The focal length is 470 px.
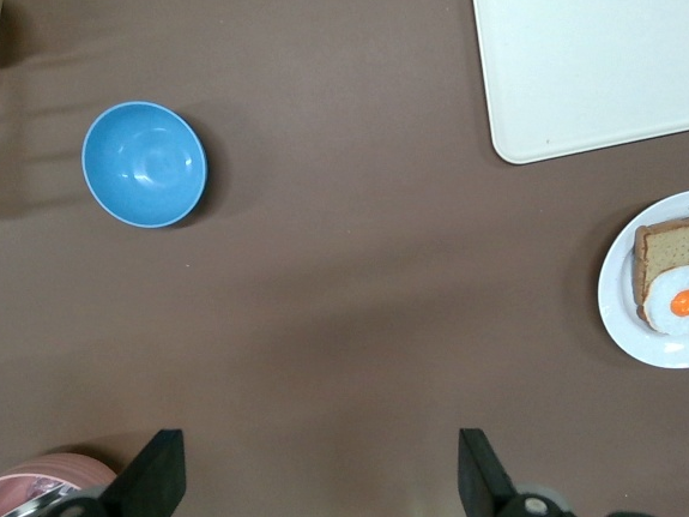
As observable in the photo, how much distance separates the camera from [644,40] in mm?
513

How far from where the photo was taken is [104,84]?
21.14 inches

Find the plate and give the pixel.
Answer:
[617,312]

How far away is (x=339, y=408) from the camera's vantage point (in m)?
0.62

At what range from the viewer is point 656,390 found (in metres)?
0.61

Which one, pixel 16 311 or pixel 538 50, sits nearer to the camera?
pixel 538 50

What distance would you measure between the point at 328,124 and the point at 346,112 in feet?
0.08

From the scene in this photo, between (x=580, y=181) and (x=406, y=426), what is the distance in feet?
1.26

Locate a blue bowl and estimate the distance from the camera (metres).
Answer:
(144,163), 0.544 metres

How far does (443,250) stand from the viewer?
570 millimetres

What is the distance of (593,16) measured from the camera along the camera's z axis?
50.8 cm

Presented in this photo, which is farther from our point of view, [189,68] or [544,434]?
[544,434]

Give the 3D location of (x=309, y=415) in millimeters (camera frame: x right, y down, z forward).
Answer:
(-47, 212, 624)

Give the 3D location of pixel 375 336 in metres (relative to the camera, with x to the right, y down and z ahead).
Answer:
(0.040, 0.100, 0.597)

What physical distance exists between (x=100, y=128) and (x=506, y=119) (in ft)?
1.48

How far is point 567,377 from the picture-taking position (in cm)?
60.4

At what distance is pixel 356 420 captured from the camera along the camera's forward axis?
0.62m

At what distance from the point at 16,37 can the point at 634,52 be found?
2.288ft
